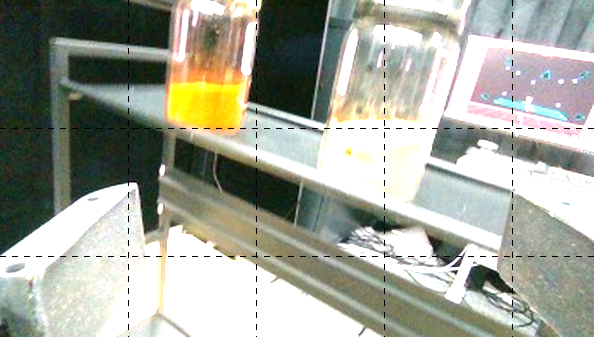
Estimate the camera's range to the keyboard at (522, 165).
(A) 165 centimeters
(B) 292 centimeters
A
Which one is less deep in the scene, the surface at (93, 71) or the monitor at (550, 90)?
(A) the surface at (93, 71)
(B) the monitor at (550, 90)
A
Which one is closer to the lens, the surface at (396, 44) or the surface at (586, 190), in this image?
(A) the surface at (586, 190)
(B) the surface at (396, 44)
B
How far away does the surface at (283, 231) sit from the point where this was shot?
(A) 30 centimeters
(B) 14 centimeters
A
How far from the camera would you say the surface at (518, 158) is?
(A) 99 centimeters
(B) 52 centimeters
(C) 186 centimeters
C
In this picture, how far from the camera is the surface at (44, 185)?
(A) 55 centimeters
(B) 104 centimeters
B
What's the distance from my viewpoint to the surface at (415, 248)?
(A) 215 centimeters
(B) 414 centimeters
A
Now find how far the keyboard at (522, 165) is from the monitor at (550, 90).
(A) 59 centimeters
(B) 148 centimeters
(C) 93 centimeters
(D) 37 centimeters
D
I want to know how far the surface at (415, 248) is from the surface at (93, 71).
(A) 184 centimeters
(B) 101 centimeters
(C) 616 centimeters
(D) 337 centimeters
A
